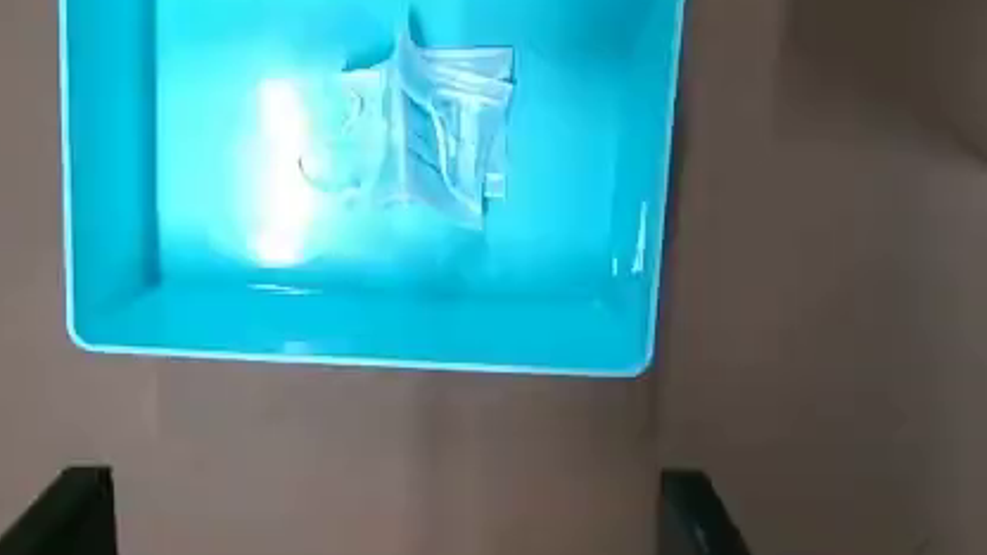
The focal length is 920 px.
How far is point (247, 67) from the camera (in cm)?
57.6
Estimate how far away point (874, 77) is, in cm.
57.2
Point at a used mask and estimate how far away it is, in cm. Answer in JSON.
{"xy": [416, 124], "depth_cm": 55.5}
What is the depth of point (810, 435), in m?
0.61
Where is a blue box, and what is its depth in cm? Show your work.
Location: (103, 145)
Opposite edges: (63, 125), (669, 152)
Size in pixels = sqrt((669 - 63)^2 + (152 - 125)^2) = 607 px
Physical size ≈ 32.4 cm
Depth = focal length * physical size / size in pixels = 920 * 32.4 / 607 = 49.1 cm
